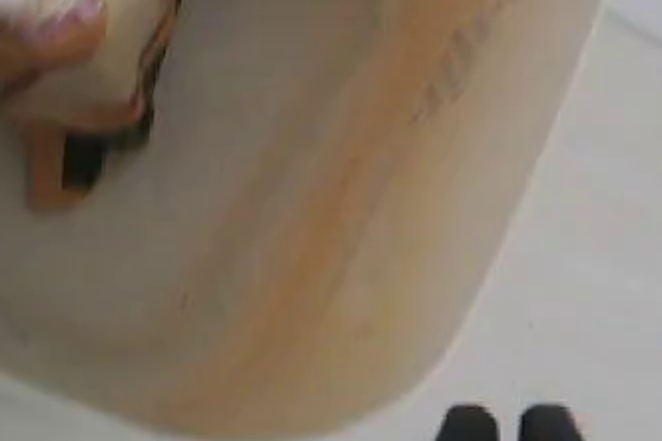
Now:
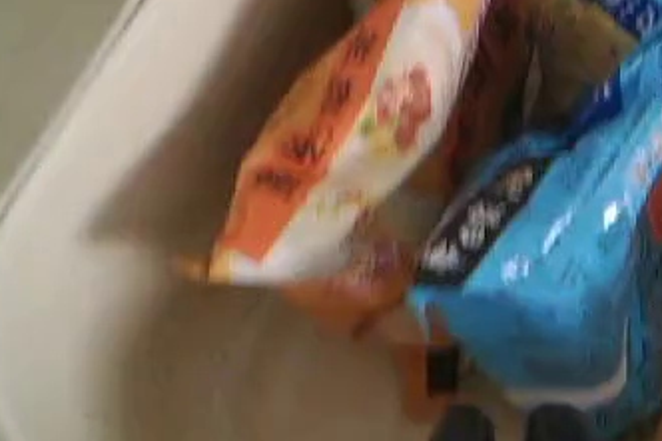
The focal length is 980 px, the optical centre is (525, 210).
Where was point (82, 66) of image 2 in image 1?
out of view
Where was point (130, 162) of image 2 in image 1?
out of view
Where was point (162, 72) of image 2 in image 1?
out of view
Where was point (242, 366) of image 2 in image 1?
out of view
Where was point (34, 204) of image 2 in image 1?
out of view
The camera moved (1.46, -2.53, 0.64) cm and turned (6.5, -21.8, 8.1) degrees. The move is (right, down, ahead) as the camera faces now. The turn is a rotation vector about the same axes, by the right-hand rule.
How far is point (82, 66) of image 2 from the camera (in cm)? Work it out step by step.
Match in image 1: out of view, so can't triangulate
Depth by eye ≈ 36.6 cm
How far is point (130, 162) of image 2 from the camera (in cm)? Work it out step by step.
Match in image 1: out of view, so can't triangulate
Depth by eye ≈ 22.5 cm
